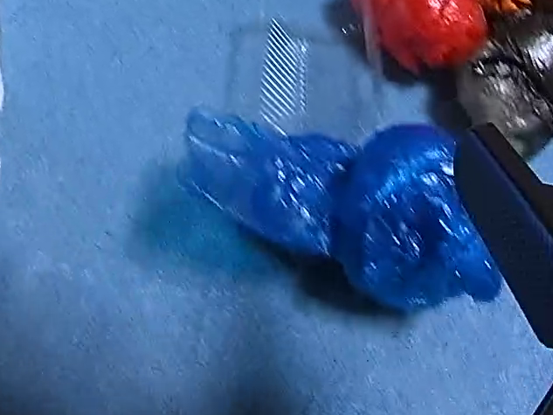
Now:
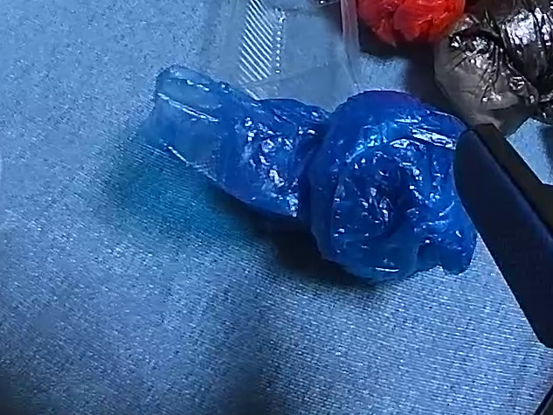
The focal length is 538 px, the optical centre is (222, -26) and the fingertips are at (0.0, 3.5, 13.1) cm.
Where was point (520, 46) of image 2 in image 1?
[542, 69]
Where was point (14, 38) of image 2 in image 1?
[36, 76]
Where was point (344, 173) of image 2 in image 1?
[374, 209]
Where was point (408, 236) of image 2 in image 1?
[438, 268]
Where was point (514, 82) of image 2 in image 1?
[537, 105]
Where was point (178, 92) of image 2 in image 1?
[207, 133]
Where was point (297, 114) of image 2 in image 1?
[325, 150]
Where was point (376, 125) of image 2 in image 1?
[404, 160]
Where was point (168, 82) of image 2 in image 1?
[196, 123]
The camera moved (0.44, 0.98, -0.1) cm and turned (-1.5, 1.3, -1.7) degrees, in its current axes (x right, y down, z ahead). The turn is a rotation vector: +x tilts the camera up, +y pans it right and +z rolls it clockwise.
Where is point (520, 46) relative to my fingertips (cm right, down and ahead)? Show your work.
Same point in image 1: (542, 69)
Lens distortion: too large to triangulate
Depth ≈ 21.3 cm
Right of the camera ≈ 13.4 cm
Down from the camera ≈ 3.2 cm
From the fingertips = (right, down, depth) - fingertips = (13.4, 3.2, 21.3) - (0.0, 3.5, 13.1) = (13.4, -0.3, 8.2) cm
Between the fingers? no
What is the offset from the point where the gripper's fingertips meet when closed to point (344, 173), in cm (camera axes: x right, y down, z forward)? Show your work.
Same point in image 1: (374, 209)
Lens distortion: too large to triangulate
Depth ≈ 15.5 cm
Right of the camera ≈ 3.8 cm
Down from the camera ≈ 6.1 cm
From the fingertips = (right, down, depth) - fingertips = (3.8, 6.1, 15.5) - (0.0, 3.5, 13.1) = (3.8, 2.6, 2.4) cm
Between the fingers? no
